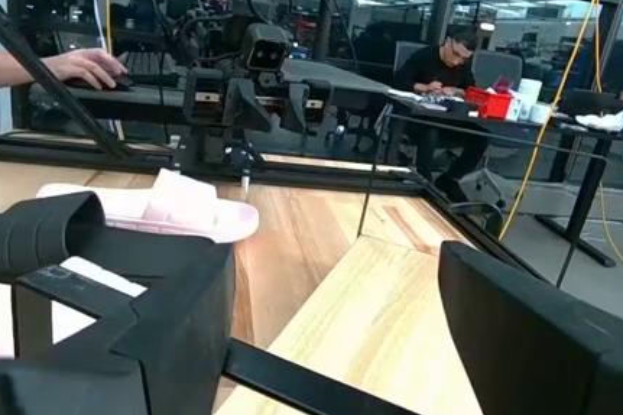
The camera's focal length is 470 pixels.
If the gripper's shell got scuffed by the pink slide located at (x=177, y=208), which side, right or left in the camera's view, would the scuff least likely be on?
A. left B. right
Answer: B. right
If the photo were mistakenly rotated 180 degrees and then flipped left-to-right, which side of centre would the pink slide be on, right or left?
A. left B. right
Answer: A. left
